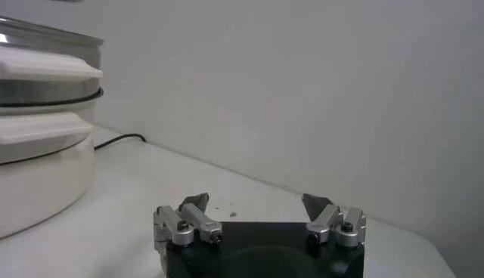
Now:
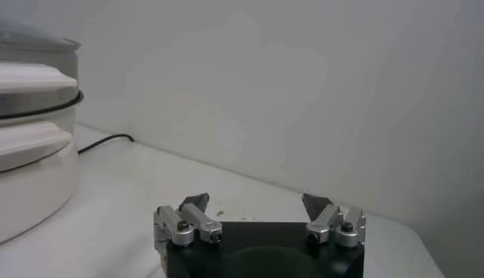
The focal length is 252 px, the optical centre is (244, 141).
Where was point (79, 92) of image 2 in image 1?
[99, 88]
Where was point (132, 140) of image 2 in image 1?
[144, 140]
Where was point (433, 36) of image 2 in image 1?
[453, 43]
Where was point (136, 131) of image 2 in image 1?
[148, 130]
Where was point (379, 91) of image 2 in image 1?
[395, 96]
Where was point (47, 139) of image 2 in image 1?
[70, 128]
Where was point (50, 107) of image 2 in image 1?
[73, 98]
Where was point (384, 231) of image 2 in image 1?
[399, 240]
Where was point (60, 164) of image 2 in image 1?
[78, 156]
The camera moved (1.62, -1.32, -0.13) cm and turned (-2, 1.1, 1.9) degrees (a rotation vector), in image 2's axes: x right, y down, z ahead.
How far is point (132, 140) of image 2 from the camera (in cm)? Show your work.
In image 1: (144, 140)
Lens distortion: small
Without the rotation = (144, 140) rotated by (2, -1.1, -1.9) degrees = (138, 135)
Parallax in x = 138 − 132 = 6 px, too small to triangulate
Estimated depth ≈ 62.2 cm
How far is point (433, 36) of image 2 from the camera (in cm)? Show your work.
In image 1: (453, 43)
Lens distortion: small
Without the rotation = (453, 43) rotated by (2, -1.1, -1.9) degrees = (444, 28)
Parallax in x = 444 − 433 = 11 px
Pixels from centre = 444 − 244 = 200 px
Depth = (focal length × move right − pixels from centre × move ahead) ÷ parallax = (252 × 1.62 − 200 × (-0.13)) ÷ 11 = (408.24 − (-26)) ÷ 11 = 434.24 ÷ 11 = 39.5 cm
